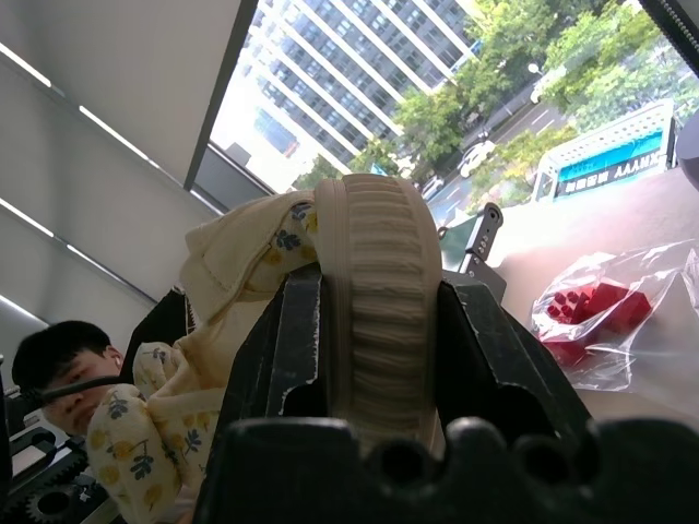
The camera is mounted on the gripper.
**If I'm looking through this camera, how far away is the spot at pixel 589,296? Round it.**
about 40 cm

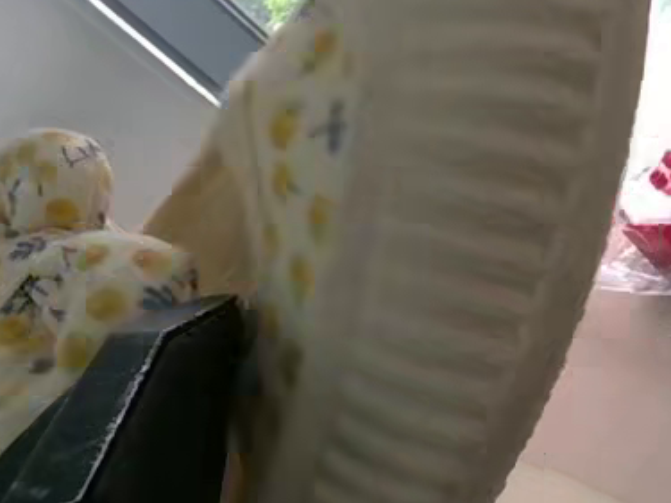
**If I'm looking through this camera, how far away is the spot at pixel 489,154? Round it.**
about 7 cm

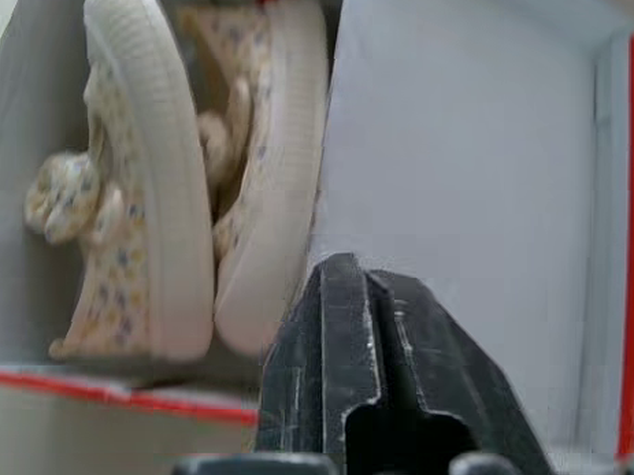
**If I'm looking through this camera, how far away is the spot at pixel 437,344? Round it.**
about 7 cm

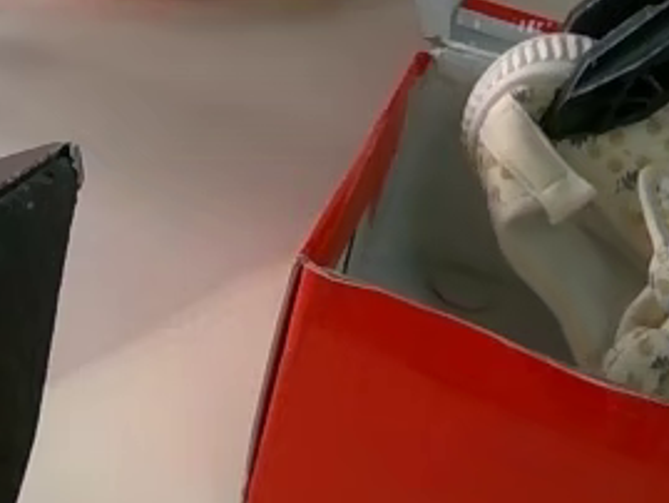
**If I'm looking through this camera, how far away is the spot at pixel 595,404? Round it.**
about 19 cm

